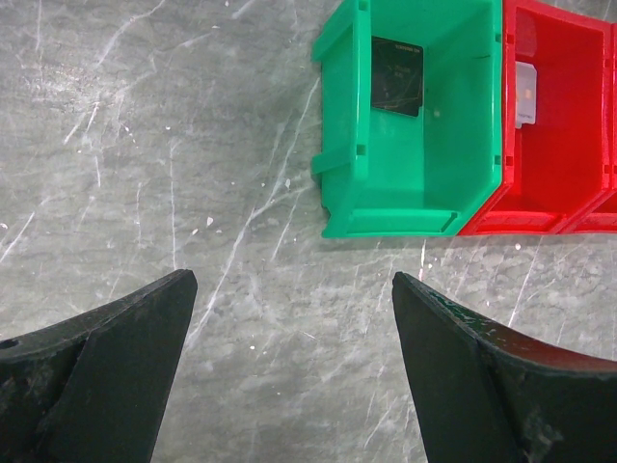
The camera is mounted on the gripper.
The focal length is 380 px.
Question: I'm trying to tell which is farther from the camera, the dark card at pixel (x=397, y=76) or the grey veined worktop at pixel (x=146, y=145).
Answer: The dark card is deeper.

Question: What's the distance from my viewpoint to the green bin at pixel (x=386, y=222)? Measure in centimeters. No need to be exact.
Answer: About 28 centimeters.

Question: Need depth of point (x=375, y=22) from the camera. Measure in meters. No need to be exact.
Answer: Close to 0.30 meters.

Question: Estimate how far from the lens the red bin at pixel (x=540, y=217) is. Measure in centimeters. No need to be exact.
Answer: 34 centimeters from the camera.

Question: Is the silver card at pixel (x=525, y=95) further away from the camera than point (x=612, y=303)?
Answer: no

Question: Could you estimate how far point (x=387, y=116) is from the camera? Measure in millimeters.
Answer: The depth is 329 millimeters.

